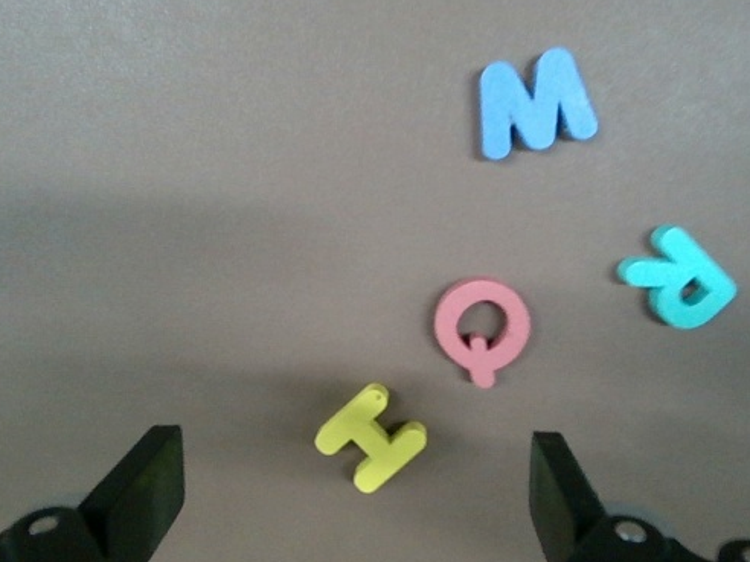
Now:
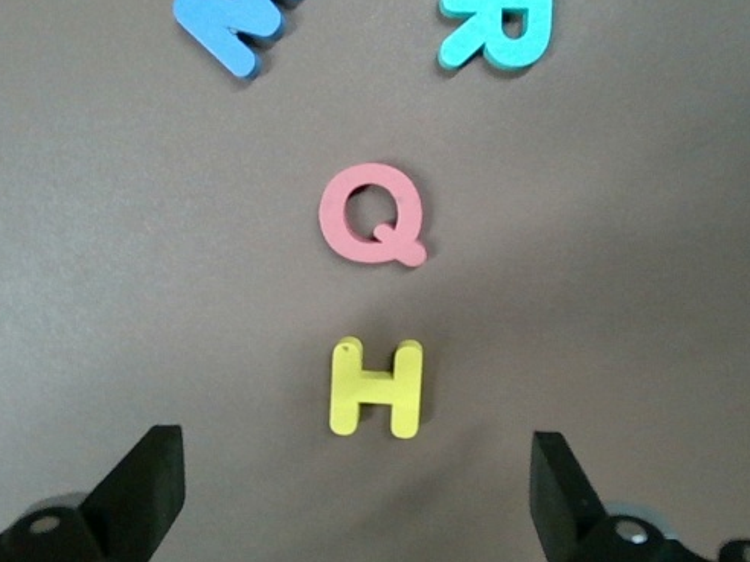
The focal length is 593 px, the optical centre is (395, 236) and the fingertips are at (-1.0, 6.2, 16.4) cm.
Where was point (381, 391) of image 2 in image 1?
[373, 444]
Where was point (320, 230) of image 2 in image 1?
[437, 304]
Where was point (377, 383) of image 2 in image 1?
[376, 436]
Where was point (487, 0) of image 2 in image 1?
[690, 261]
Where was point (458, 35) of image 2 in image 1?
[650, 266]
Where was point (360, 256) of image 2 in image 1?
[447, 346]
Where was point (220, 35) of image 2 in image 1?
[499, 116]
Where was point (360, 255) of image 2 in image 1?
[448, 345]
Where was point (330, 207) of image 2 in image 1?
[459, 297]
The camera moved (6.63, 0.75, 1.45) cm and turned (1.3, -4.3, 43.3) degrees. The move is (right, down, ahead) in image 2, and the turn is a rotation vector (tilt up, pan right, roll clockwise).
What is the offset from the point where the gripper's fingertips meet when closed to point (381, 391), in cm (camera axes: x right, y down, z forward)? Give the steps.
Same point in image 1: (373, 444)
Lens distortion: small
With the camera's turn undone = (373, 444) rotated by (-1.3, 4.3, -43.3) degrees = (570, 401)
Disparity in x = 570 - 381 = 189 px
Pixels from centre = 570 - 395 = 175 px
Depth = (focal length * move right - pixels from centre * move ahead) / disparity = (593 * 6.63 - 175 * 1.45) / 189 = (3931.59 - 253.75) / 189 = 3677.84 / 189 = 19.5 cm
Right of the camera = (x - centre x) * depth / focal length = (381 - 395) * 19.5 / 593 = -0.5 cm
Down from the camera = (y - centre y) * depth / focal length = (391 - 236) * 19.5 / 593 = 5.1 cm
Offset = (right, down, depth) - fingertips = (-0.5, 5.1, 19.5) - (-1.0, 6.2, 16.4) = (0.5, -1.1, 3.1) cm
If I closed now, would that point be between the fingertips? no
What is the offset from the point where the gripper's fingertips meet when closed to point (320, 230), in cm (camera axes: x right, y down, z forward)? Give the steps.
Same point in image 1: (437, 304)
Lens distortion: small
With the camera's turn undone = (437, 304) rotated by (-1.3, 4.3, -43.3) degrees = (519, 253)
Disparity in x = 519 - 320 = 199 px
Pixels from centre = 519 - 395 = 124 px
Depth = (focal length * move right - pixels from centre * move ahead) / disparity = (593 * 6.63 - 124 * 1.45) / 199 = (3931.59 - 179.8) / 199 = 3751.79 / 199 = 18.9 cm
Right of the camera = (x - centre x) * depth / focal length = (320 - 395) * 18.9 / 593 = -2.4 cm
Down from the camera = (y - centre y) * depth / focal length = (230 - 236) * 18.9 / 593 = -0.2 cm
Offset = (right, down, depth) - fingertips = (-2.4, -0.2, 18.9) - (-1.0, 6.2, 16.4) = (-1.4, -6.4, 2.5) cm
If I closed now, would that point be between the fingertips? no
